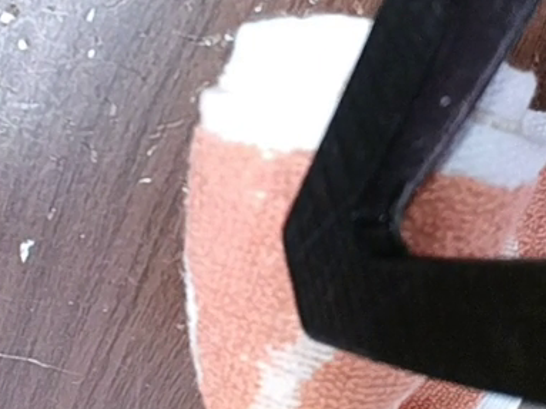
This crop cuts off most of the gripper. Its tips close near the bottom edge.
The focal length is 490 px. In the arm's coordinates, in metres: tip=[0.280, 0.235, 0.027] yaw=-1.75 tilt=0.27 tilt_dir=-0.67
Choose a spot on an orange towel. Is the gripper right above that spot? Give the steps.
Orange towel: at (298, 399)
Spot straight below the gripper: (279, 350)
Error right in the picture ≈ -0.003 m
Error up in the picture ≈ 0.029 m, ignoring height (the point only appears below the landing spot because of the viewpoint)
Picture right, in the arm's axes = (cos(yaw), sin(yaw)) = (cos(-1.75), sin(-1.75)) = (-0.178, -0.984)
Picture up, in the arm's axes = (-sin(yaw), cos(yaw)) = (0.984, -0.178)
Move = error right × picture right + error up × picture up = -0.003 × (-0.178, -0.984) + 0.029 × (0.984, -0.178) = (0.029, -0.002) m
Target = tip + move = (0.280, 0.235) + (0.029, -0.002) = (0.309, 0.233) m
Length of the move = √(0.029² + (-0.002)²) = 0.029 m
Lined up (within 0.02 m)? 0.029 ≥ 0.02, so no
